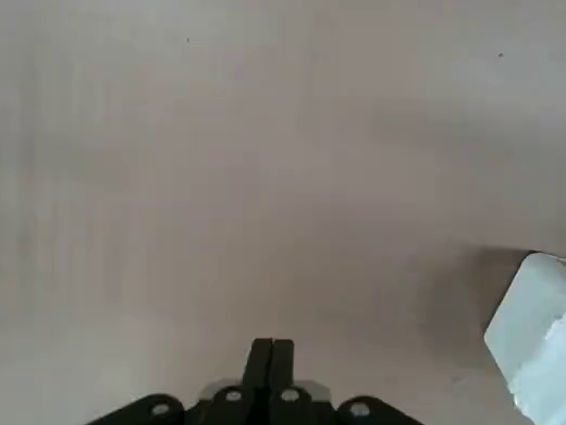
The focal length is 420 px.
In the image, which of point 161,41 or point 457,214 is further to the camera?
point 457,214

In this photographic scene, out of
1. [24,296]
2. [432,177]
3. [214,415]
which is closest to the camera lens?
[214,415]

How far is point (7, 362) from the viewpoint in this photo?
1.810ft

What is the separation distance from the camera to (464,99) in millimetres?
419

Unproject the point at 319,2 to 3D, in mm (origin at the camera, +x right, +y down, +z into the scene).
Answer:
(34, -194, 394)

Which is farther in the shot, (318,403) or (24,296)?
(24,296)

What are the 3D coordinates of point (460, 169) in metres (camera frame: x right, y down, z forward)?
(0.189, -0.046, 0.443)

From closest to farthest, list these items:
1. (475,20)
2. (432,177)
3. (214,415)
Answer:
(214,415) < (475,20) < (432,177)

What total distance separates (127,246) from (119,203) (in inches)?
2.08

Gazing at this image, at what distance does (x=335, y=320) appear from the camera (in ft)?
1.681

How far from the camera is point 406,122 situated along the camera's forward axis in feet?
1.405

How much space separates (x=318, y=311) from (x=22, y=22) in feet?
1.404

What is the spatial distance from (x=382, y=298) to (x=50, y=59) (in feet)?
1.426

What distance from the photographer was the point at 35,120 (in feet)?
1.449

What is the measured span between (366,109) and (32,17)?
33.1 cm

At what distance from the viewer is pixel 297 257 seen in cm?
48.5

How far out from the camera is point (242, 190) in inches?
18.09

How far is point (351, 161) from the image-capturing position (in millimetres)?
444

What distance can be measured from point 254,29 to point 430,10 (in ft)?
0.544

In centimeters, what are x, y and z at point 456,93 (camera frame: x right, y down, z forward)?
(17.3, -11.9, 41.6)

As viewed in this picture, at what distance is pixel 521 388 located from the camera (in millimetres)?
408

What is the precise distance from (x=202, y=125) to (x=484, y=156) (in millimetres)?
295

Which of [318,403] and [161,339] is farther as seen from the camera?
[161,339]
